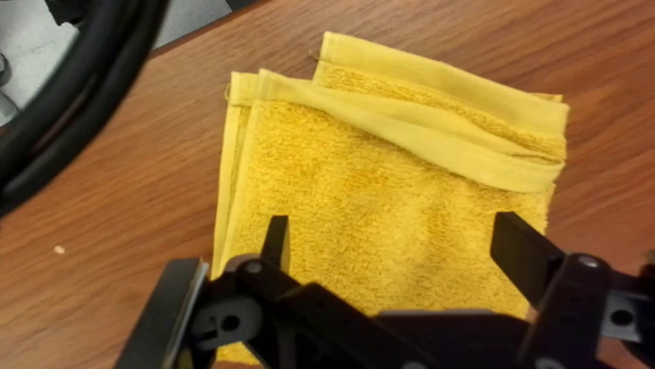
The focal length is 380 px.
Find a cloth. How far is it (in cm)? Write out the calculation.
Position in the image: (385, 150)
Endpoints: (223, 143), (546, 220)
Size in pixels = sqrt((546 - 223)^2 + (220 - 143)^2) = 332 px
Actual size ≈ 18.8 cm
Depth = focal length * actual size / size in pixels = 380 * 18.8 / 332 = 21.5 cm
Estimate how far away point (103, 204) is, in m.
0.215
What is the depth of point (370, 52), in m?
0.199
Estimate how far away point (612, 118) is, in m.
0.214
